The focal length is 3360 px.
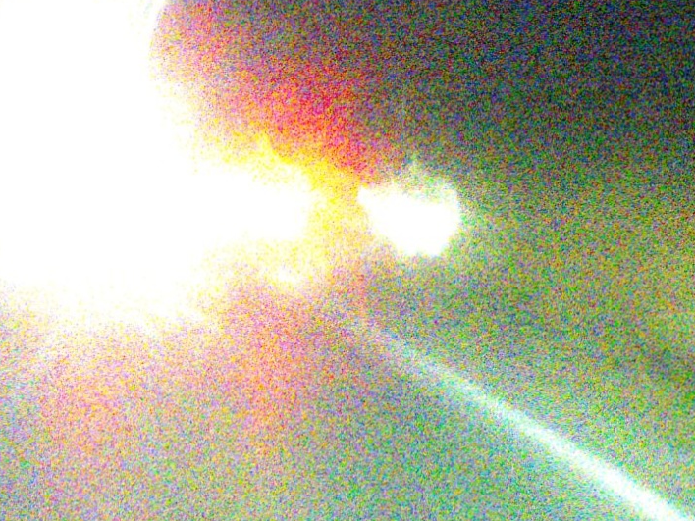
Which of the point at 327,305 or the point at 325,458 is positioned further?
the point at 327,305

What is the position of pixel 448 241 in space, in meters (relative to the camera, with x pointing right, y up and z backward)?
(1.05, 0.19, -35.21)

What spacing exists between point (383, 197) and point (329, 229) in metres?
5.30

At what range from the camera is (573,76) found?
50.1 metres

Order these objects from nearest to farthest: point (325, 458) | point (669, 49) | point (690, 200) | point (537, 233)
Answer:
point (325, 458), point (690, 200), point (537, 233), point (669, 49)

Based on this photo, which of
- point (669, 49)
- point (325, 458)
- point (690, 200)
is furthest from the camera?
point (669, 49)

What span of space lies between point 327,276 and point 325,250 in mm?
241

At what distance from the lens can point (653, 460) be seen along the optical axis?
54.9 feet

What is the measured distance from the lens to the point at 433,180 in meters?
35.2

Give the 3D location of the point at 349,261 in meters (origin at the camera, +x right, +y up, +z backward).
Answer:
(0.02, -0.01, -29.93)

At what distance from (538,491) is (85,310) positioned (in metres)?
14.0

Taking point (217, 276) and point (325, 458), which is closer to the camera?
point (325, 458)

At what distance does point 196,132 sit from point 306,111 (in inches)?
39.4

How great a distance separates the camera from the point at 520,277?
34.8 meters

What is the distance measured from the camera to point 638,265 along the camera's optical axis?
30096 mm

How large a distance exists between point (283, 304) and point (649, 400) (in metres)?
12.2

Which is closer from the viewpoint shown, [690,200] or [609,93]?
[690,200]

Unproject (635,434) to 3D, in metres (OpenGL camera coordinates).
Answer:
(1.50, -0.90, -17.64)

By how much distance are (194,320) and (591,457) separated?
40.7ft

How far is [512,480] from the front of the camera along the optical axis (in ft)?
53.3

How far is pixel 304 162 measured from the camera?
98.4 ft

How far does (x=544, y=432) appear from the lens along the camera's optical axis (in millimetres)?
18354

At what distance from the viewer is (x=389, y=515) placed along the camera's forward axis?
46.9 feet
